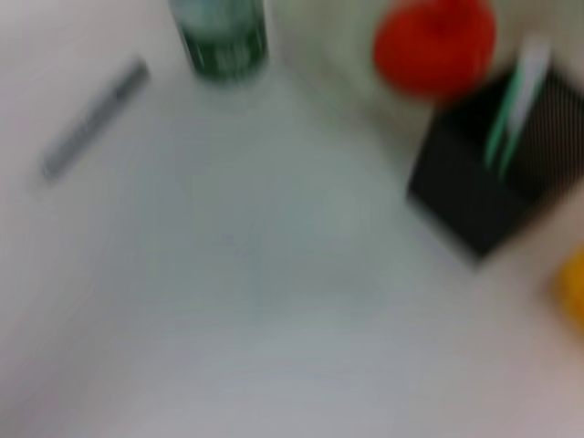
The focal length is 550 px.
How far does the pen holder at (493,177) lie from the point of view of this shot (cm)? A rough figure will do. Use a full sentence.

The distance between the lens and the pen holder at (493,177) is 28 cm.

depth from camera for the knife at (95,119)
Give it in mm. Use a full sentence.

Measured from the camera, the knife at (95,119) is 391 mm away.

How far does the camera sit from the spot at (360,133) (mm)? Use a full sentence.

Relative to the camera, the spot at (360,133) sits at a depth of 377 mm.

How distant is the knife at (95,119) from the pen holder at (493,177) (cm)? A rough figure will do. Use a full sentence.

Measured in 3D, the distance from the pen holder at (493,177) to the knife at (95,119) is 27 cm.

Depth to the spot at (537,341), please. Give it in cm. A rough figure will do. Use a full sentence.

The camera is separated from the spot at (537,341) by 32 cm.

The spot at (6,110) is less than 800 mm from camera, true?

Yes.

